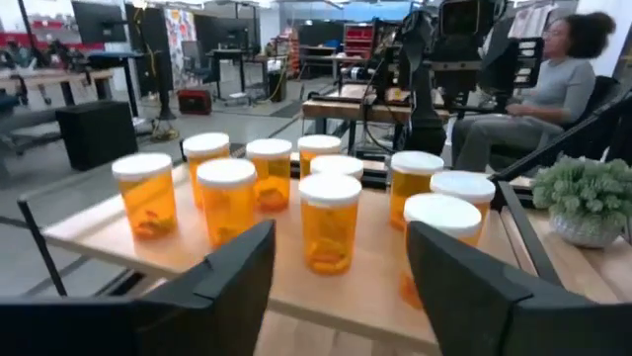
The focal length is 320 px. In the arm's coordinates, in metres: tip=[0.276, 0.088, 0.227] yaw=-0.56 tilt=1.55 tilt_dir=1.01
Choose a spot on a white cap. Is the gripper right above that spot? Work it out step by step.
White cap: at (444, 212)
Spot straight below the gripper: below the image
Error right in the image ≈ 0.067 m
Error up in the image ≈ 0.079 m
Image right, in the arm's axes = (cos(yaw), sin(yaw)) = (cos(-0.56), sin(-0.56)) = (0.847, -0.531)
Image up, in the arm's axes = (-sin(yaw), cos(yaw)) = (0.531, 0.847)
Move = error right × image right + error up × image up = 0.067 × (0.847, -0.531) + 0.079 × (0.531, 0.847) = (0.099, 0.031) m
Target = tip + move = (0.276, 0.088) + (0.099, 0.031) = (0.375, 0.119) m
Distance to move = √(0.099² + 0.031²) = 0.104 m
Lined up (within 0.02 m)? 0.104 ≥ 0.02, so no
